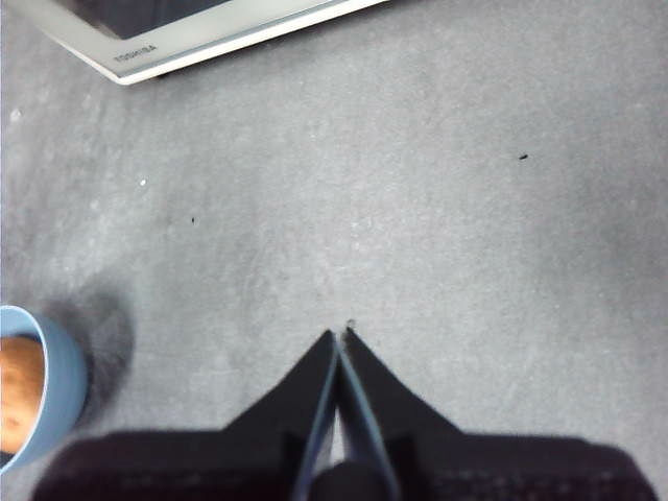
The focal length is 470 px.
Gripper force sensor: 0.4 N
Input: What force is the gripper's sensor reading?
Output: 0.4 N
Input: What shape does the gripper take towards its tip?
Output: It tapers to a narrow point, like a wedge.
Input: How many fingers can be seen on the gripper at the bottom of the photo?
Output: Two
Input: Pick the nearer of the spot at pixel (x=117, y=373) and the table located at (x=418, y=209).
Output: table located at (x=418, y=209)
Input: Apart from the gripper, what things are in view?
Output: A grey surface, a blue container with a brownish-orange object inside, and part of a white-edged Toshiba device
